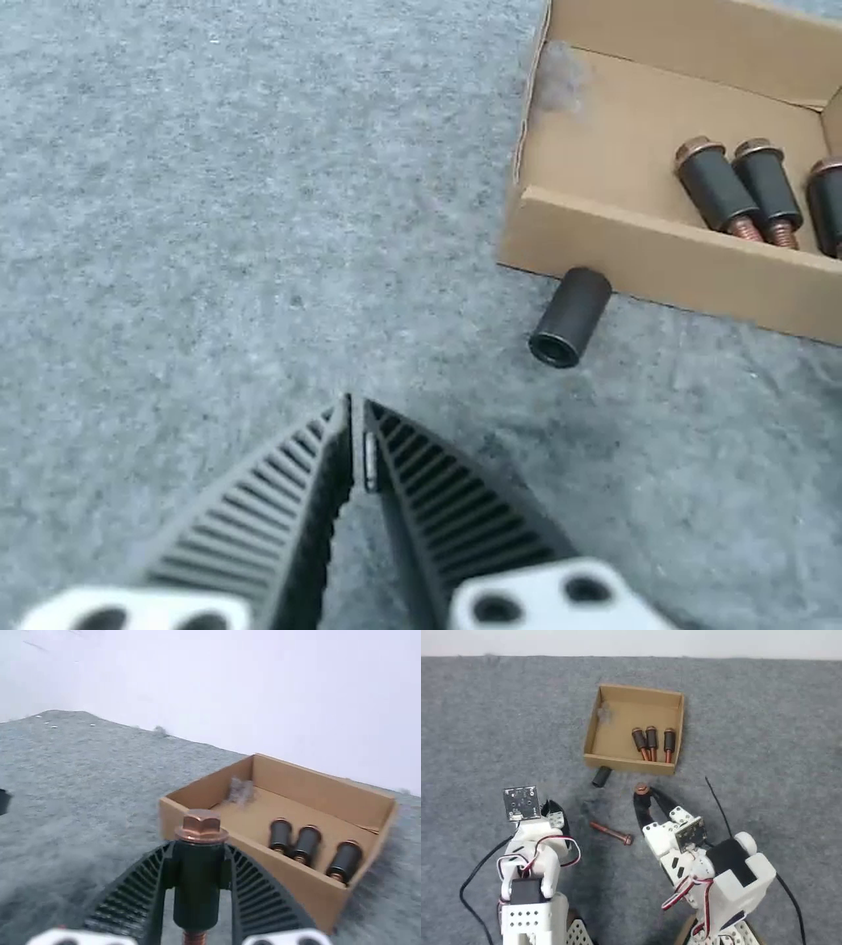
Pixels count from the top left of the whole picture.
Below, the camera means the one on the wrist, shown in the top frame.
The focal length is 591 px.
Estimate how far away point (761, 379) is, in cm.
20.7
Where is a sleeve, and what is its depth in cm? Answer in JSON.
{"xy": [569, 317], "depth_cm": 19.5}
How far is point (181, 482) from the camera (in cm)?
16.8
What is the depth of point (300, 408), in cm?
18.3
